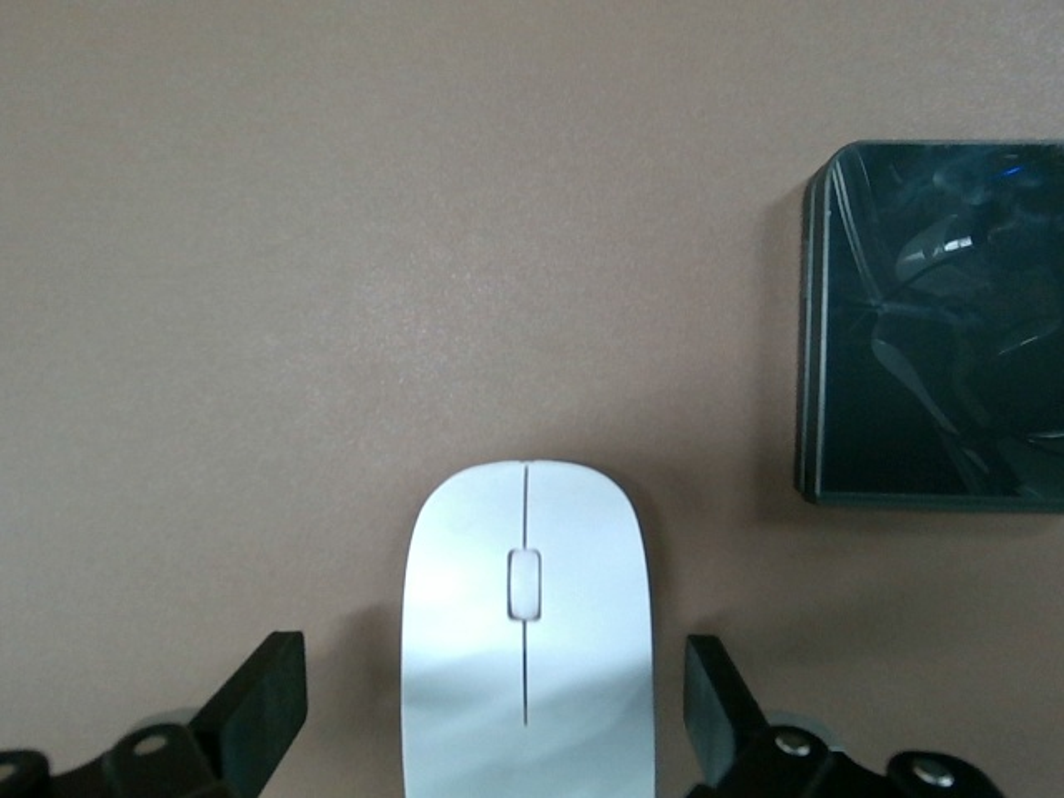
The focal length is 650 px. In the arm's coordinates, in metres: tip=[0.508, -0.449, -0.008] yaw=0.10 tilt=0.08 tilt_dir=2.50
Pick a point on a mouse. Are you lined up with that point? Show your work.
Mouse: at (526, 660)
Going straight down, the gripper lands at: (496, 649)
Gap right in the image ≈ 0.009 m
Gap up in the image ≈ 0.007 m
Image right, in the arm's axes = (cos(yaw), sin(yaw)) = (cos(0.10), sin(0.10)) = (0.995, 0.100)
Image up, in the arm's axes = (-sin(yaw), cos(yaw)) = (-0.100, 0.995)
Move = gap right × image right + gap up × image up = 0.009 × (0.995, 0.100) + 0.007 × (-0.100, 0.995) = (0.008, 0.008) m
Target = tip + move = (0.508, -0.449) + (0.008, 0.008) = (0.516, -0.441) m
Length of the move = √(0.008² + 0.008²) = 0.011 m
Lined up (within 0.02 m)? 0.011 < 0.02, so yes
